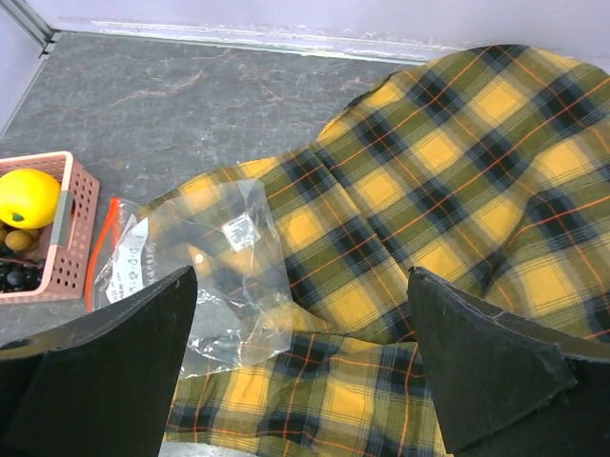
If a person looks straight into the lens, is the yellow fruit seen at (30,190) on their left side relative to the white label seen at (240,230)?
no

Hit the yellow fruit seen at (30,190) from its left side, as seen in the image: would it move toward the picture's middle?
yes

